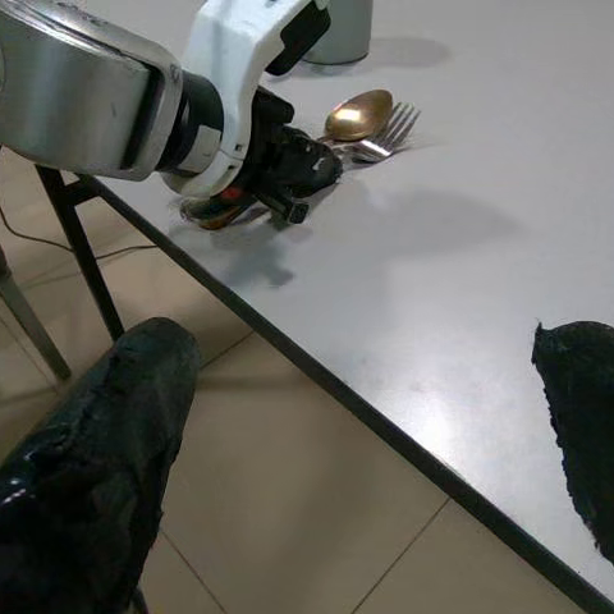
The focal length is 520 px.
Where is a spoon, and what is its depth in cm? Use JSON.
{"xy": [360, 115], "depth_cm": 38.1}
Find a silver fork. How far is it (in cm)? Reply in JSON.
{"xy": [376, 147], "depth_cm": 37.2}
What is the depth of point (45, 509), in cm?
5.8
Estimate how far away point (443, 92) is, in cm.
42.5
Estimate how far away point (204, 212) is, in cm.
32.7
